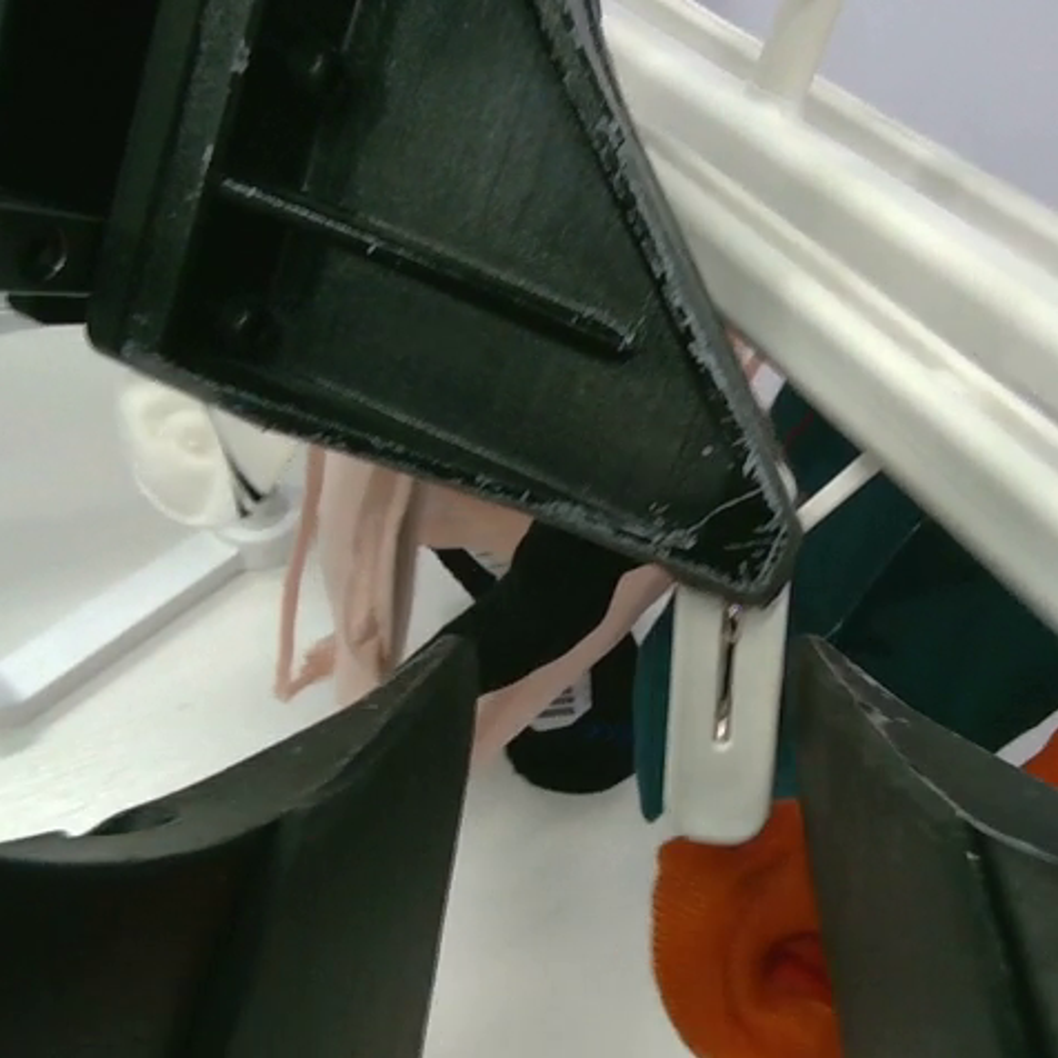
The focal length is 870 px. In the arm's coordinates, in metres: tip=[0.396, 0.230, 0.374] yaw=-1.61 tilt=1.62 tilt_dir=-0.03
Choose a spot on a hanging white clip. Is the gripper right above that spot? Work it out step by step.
Hanging white clip: at (721, 734)
Going straight down, the gripper lands at: (631, 658)
Gap right in the picture ≈ 0.007 m
Gap up in the picture ≈ -0.025 m
Picture right, in the arm's axes = (cos(yaw), sin(yaw)) = (cos(-1.61), sin(-1.61)) = (-0.039, -0.999)
Picture up, in the arm's axes = (-sin(yaw), cos(yaw)) = (0.999, -0.039)
Move = gap right · picture right + gap up · picture up = 0.007 · (-0.039, -0.999) + (-0.025) · (0.999, -0.039) = (-0.025, -0.006) m
Goal = tip + move = (0.396, 0.230) + (-0.025, -0.006) = (0.371, 0.224) m
Distance to move = √((-0.025)² + (-0.006)²) = 0.026 m
Lined up (within 0.02 m)? 0.026 ≥ 0.02, so no
